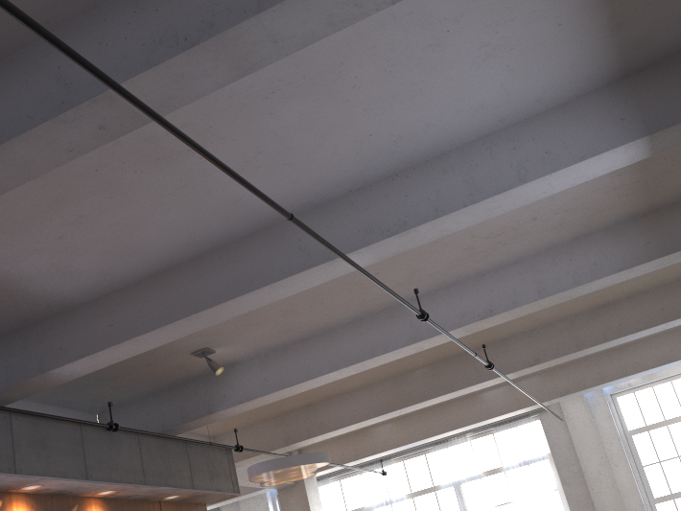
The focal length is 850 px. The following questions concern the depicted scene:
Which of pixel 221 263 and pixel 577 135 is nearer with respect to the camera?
pixel 577 135

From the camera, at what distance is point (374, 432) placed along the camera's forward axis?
15.3 m

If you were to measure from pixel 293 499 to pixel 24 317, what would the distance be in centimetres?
896

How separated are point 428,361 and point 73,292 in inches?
240

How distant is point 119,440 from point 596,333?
20.9 feet

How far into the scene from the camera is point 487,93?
6.00m

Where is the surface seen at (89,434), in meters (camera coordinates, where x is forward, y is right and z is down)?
(8.75, -2.62, 1.87)

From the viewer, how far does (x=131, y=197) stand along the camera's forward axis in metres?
6.12

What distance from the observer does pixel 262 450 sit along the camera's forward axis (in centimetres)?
1287

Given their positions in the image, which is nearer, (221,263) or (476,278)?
(221,263)

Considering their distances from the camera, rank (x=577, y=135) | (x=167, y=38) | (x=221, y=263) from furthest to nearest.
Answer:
(x=221, y=263) → (x=577, y=135) → (x=167, y=38)

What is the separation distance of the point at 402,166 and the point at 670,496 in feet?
39.4

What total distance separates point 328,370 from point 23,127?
19.2ft

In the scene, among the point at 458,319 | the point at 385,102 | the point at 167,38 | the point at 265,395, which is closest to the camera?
the point at 167,38

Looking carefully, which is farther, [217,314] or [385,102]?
[217,314]

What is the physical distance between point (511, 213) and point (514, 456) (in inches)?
397

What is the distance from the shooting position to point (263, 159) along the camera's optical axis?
6.09 m

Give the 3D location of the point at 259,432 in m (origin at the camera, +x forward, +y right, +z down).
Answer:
(12.98, -1.25, 2.74)

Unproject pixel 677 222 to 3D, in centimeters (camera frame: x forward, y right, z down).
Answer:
(865, 340, -33)

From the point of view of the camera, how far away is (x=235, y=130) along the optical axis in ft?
18.6

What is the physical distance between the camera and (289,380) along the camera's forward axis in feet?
32.2

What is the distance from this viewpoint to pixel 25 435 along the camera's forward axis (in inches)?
310

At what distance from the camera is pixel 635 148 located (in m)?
6.18
